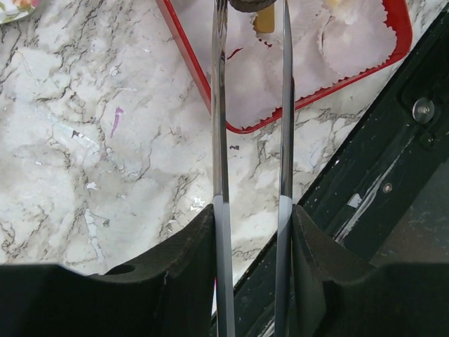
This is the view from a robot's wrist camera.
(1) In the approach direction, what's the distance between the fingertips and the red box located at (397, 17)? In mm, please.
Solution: 195 millimeters from the fingertips.
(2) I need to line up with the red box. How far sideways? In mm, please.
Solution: 123 millimeters to the right, approximately.
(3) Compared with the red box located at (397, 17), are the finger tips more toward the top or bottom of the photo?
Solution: The finger tips are nearer the bottom of the photo than the red box located at (397, 17).
